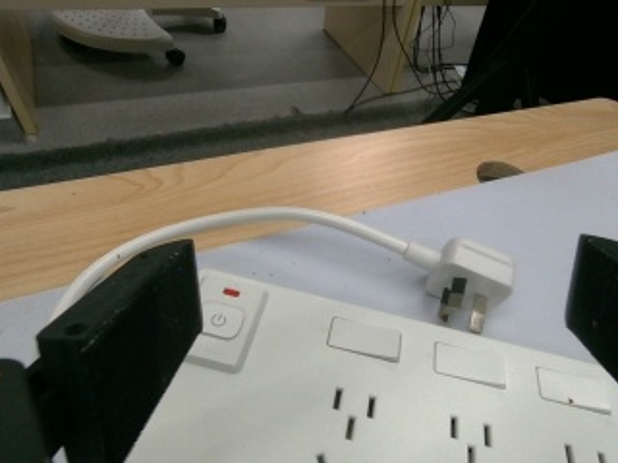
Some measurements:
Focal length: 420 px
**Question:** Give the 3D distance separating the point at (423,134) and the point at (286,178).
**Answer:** The vector from the point at (423,134) to the point at (286,178) has a length of 13.8cm.

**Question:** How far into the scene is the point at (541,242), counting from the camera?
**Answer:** The range from the camera to the point at (541,242) is 25.5cm.

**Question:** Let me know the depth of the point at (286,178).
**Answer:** Seen from the camera, the point at (286,178) lies at a depth of 30.4cm.

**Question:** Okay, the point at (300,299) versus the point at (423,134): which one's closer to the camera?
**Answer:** When the point at (300,299) and the point at (423,134) are compared by distance to the camera, the closer is the point at (300,299).

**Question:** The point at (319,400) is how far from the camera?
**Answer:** Relative to the camera, the point at (319,400) sits at a depth of 15.3cm.

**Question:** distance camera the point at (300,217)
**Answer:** The distance between the lens and the point at (300,217) is 21.7cm.

